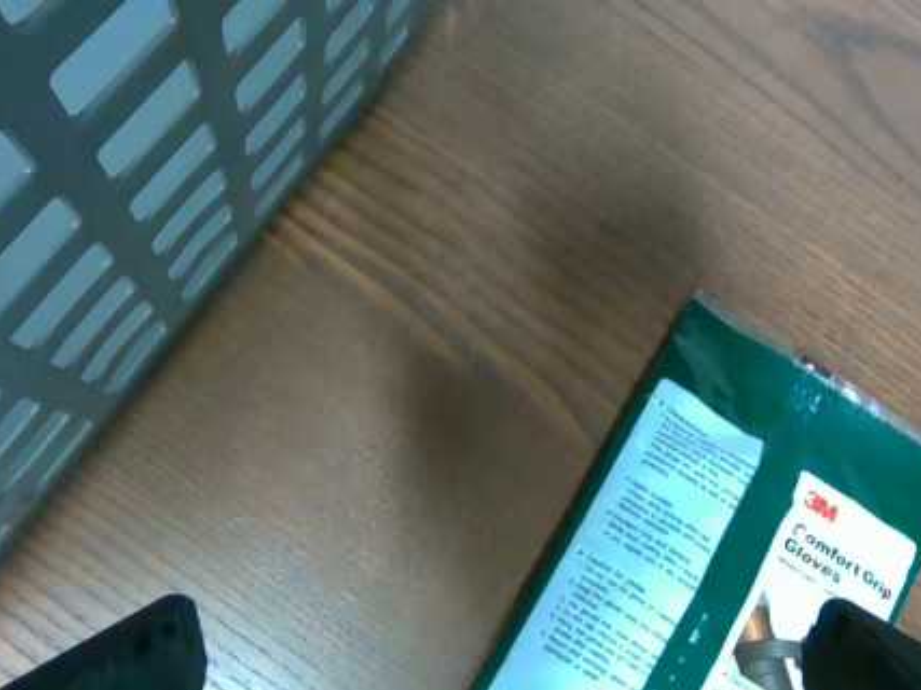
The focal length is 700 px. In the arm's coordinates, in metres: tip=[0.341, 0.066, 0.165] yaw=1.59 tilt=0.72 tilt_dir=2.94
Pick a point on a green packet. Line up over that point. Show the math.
Green packet: pixel (762, 499)
Spot straight below the gripper: (405, 591)
Gap right in the picture ≈ 0.140 m
Gap up in the picture ≈ 0.035 m
Picture right, in the arm's axes = (cos(yaw), sin(yaw)) = (cos(1.59), sin(1.59)) = (-0.019, 1.000)
Picture up, in the arm's axes = (-sin(yaw), cos(yaw)) = (-1.000, -0.019)
Move = gap right × picture right + gap up × picture up = 0.140 × (-0.019, 1.000) + 0.035 × (-1.000, -0.019) = (-0.038, 0.139) m
Target = tip + move = (0.341, 0.066) + (-0.038, 0.139) = (0.303, 0.205) m
Length of the move = √((-0.038)² + 0.139²) = 0.144 m
Lined up before the move (within 0.02 m)? 0.144 ≥ 0.02, so no
